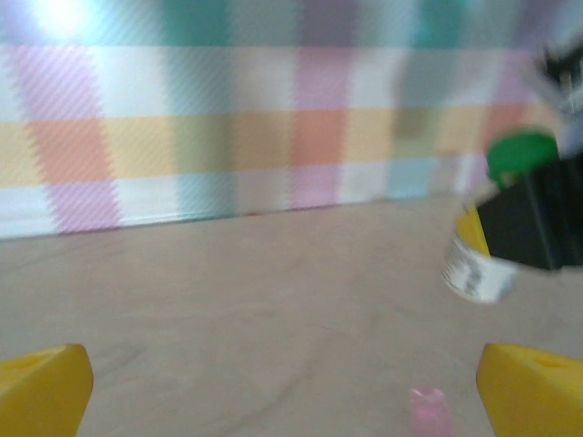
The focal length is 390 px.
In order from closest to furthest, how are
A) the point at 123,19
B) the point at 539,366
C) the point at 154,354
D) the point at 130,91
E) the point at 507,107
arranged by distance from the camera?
the point at 539,366
the point at 154,354
the point at 123,19
the point at 130,91
the point at 507,107

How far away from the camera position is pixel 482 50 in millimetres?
613

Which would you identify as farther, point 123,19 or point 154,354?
point 123,19

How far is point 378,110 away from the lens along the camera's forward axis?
23.97 inches

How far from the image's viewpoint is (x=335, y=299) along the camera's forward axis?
1.533 feet

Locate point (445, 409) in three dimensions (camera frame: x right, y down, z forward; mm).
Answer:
(140, 173, 351)

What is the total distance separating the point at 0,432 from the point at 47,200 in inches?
21.68

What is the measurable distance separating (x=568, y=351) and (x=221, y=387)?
370mm

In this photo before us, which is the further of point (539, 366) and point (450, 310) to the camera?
point (450, 310)

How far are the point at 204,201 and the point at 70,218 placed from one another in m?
0.19

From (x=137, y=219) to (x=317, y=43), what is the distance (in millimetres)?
366

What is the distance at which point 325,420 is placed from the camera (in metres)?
0.33

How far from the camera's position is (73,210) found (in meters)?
0.54

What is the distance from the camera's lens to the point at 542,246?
0.22m

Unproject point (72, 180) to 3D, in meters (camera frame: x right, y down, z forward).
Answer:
(-0.304, -0.053, 0.523)

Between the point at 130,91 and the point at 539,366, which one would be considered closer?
the point at 539,366

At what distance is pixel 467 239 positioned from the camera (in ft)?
0.88

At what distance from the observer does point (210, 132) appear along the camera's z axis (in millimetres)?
549

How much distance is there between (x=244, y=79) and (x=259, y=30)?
0.210 ft

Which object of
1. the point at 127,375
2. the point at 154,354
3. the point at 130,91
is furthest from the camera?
the point at 130,91

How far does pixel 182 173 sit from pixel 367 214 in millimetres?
308

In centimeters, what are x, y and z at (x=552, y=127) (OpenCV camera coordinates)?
(49.3, -17.3, 73.6)

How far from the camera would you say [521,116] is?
699 millimetres
